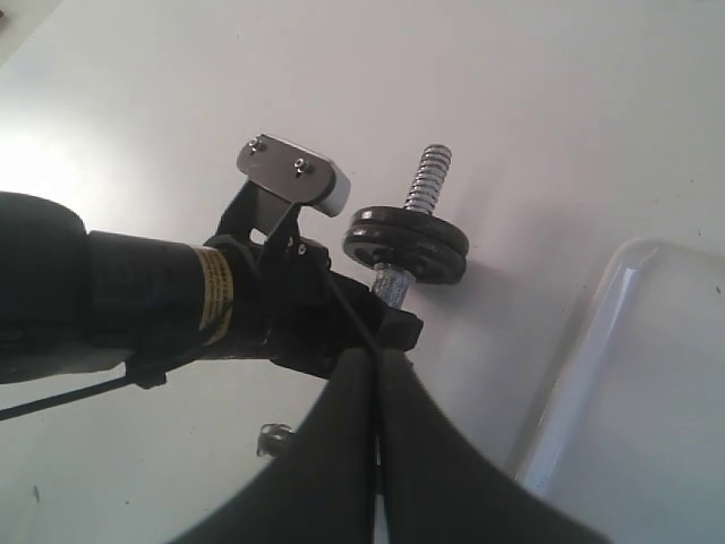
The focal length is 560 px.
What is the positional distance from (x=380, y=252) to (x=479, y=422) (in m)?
0.138

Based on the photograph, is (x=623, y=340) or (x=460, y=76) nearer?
(x=623, y=340)

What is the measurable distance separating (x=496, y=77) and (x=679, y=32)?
161 millimetres

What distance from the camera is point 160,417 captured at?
0.479 meters

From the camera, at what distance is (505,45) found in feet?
1.864

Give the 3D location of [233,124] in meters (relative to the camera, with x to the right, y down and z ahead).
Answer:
(-0.147, -0.143, 0.647)

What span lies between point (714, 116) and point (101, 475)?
0.581m

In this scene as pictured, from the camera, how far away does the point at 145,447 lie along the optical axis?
469 millimetres

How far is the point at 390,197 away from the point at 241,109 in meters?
0.245

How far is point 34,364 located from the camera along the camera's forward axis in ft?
0.724

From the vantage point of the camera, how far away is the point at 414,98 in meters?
0.574

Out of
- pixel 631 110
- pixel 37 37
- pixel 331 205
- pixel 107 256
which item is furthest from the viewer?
pixel 37 37

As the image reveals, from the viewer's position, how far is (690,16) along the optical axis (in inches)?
20.11

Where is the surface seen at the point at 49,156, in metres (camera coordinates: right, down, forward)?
(-0.407, -0.119, 0.735)

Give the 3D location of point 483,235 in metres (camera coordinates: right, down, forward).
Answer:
(0.102, -0.011, 0.467)

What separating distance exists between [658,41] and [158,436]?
0.558 metres

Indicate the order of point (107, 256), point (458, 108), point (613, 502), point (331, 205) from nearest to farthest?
point (107, 256) → point (331, 205) → point (613, 502) → point (458, 108)

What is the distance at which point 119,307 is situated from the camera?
0.765 ft

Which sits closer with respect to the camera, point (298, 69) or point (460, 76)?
point (460, 76)

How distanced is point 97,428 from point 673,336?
1.528ft

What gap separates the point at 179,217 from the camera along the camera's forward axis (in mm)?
598

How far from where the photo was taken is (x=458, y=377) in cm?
41.2

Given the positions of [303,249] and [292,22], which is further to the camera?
[292,22]
